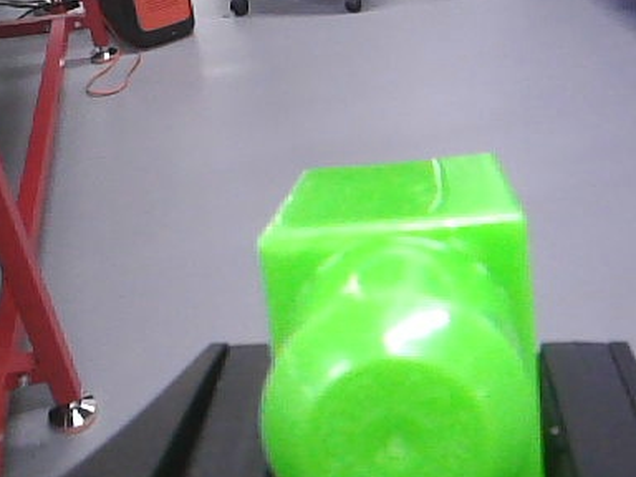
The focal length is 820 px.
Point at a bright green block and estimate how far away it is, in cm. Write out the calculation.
Location: (403, 441)
Opposite edges: (266, 386), (536, 372)
Span in the image = √((536 − 266)² + (386 − 372)²) = 270 px
True span ≈ 2.8 cm
Depth = focal length × true span ÷ span in the image = 820 × 2.8 ÷ 270 = 8.5 cm
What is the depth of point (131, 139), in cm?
208.5
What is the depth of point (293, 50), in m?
2.468
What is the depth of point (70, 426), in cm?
136.8
